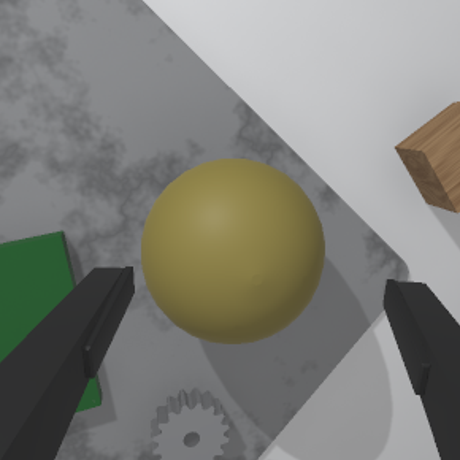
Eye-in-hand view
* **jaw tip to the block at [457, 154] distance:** 116 mm
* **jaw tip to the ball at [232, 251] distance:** 15 mm
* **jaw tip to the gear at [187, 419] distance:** 101 mm
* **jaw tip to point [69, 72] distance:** 107 mm
